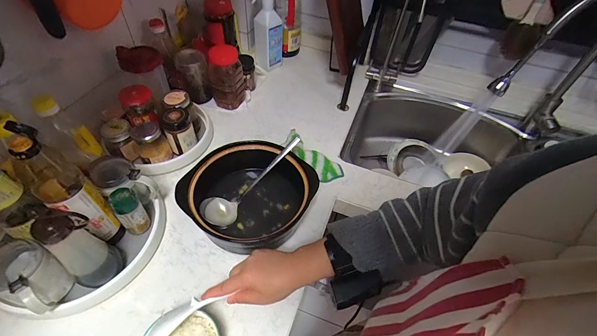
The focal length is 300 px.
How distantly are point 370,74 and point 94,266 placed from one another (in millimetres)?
842

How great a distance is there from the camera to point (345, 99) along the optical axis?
33.51 inches

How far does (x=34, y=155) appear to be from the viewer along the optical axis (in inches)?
15.76

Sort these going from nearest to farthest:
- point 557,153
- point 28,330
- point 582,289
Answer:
point 582,289 → point 557,153 → point 28,330

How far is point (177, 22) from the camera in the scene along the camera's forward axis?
864mm

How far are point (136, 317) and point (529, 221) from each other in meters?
0.55

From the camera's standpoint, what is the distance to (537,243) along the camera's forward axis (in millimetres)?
195

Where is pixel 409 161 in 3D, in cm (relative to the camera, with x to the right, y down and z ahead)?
(36.4, -2.0, 98.2)

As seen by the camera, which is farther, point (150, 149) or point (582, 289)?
point (150, 149)

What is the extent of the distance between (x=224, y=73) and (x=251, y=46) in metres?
0.23

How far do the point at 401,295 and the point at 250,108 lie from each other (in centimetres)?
63.7

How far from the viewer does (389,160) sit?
39.68 inches

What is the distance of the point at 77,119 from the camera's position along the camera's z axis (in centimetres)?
63.8

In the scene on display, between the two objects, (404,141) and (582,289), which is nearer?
(582,289)

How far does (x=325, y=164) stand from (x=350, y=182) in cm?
7.2

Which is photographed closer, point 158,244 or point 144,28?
point 158,244

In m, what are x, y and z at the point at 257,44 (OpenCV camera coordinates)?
(-0.124, -0.377, 0.911)

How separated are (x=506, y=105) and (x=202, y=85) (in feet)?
2.85

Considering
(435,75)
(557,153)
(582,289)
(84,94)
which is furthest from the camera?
(435,75)

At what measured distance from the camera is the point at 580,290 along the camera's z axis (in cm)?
15.9

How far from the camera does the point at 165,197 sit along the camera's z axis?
2.091ft

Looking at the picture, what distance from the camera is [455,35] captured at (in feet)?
2.74

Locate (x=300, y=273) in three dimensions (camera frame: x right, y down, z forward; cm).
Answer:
(0.2, 14.3, 40.7)
